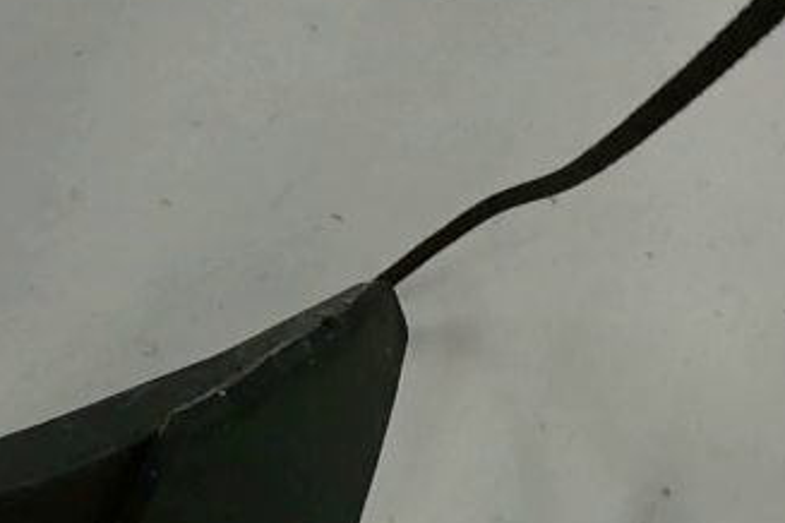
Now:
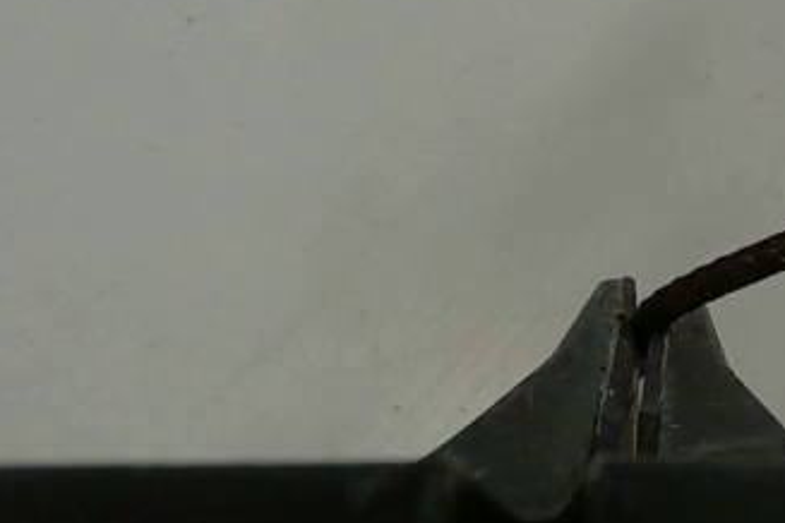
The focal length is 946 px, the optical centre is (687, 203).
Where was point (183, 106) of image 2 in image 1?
out of view
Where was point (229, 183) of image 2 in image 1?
out of view
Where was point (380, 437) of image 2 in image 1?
out of view
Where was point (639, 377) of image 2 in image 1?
on the gripper
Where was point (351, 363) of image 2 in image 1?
out of view
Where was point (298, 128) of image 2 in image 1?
out of view
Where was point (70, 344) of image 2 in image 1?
out of view
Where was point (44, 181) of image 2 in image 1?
out of view
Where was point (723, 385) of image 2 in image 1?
on the gripper
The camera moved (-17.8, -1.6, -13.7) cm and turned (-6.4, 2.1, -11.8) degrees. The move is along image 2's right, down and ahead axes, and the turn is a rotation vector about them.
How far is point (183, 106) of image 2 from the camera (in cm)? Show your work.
Same point in image 1: out of view, so can't triangulate
Depth by eye ~ 30.1 cm
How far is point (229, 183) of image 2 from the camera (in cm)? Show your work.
Same point in image 1: out of view, so can't triangulate
Depth by eye ~ 29.3 cm
